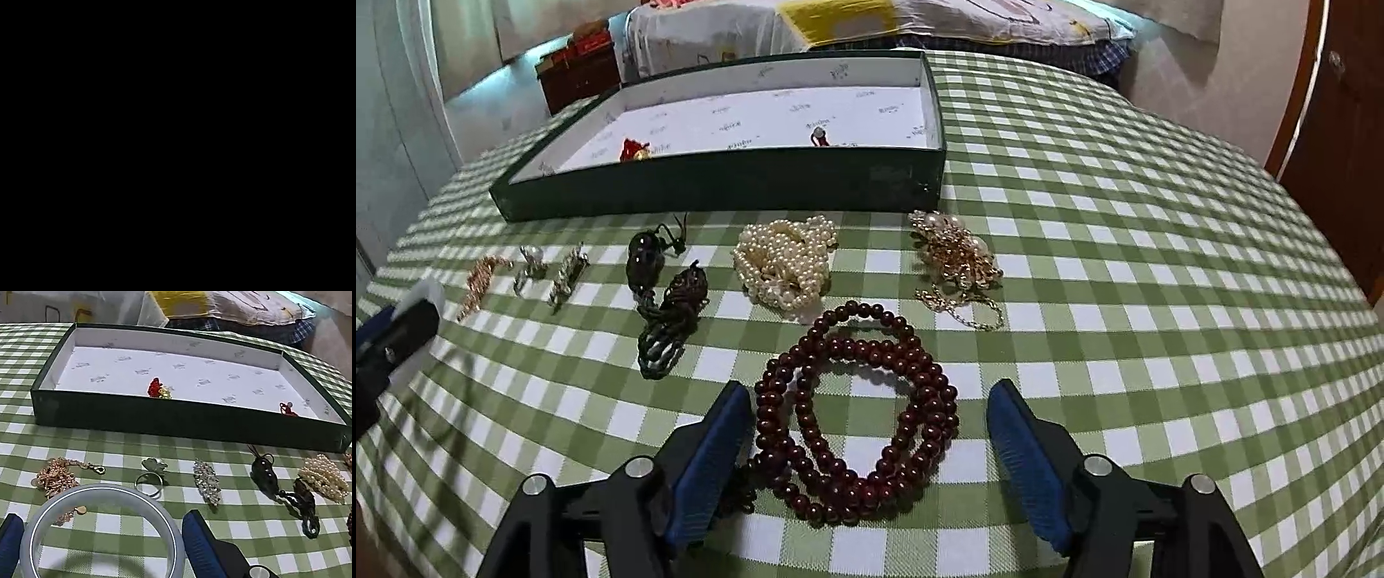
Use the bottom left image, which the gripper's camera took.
Q: Looking at this photo, what's the depth of the silver brooch seen at (206, 483), in m?
A: 0.201
Q: Which is farther out, the point at (106, 317) or the dark green tray seen at (174, 417)?
A: point at (106, 317)
Q: What depth does the camera see the point at (233, 505) at, in m?
A: 0.197
Q: depth check: the point at (47, 564) beyond the point at (47, 374)?
A: no
Q: the camera and the point at (11, 396) less than 0.46m apart?
A: yes
